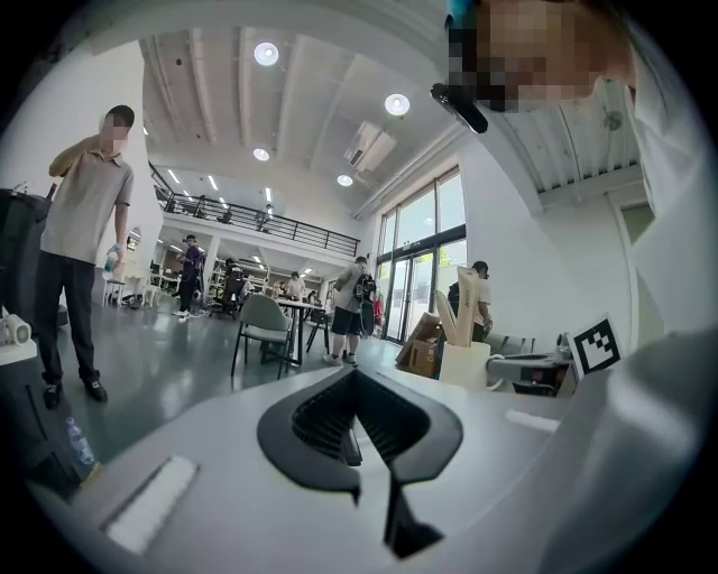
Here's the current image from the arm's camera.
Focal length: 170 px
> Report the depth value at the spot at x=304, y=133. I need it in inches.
approx. 177.7 in
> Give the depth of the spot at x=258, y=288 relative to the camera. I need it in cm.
approx. 679.6 cm
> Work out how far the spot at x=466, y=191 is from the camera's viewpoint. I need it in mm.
approx. 2855 mm
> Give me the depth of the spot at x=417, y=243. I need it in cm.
approx. 436.3 cm
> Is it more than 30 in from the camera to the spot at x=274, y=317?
yes
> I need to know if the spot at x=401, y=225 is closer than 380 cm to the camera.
no
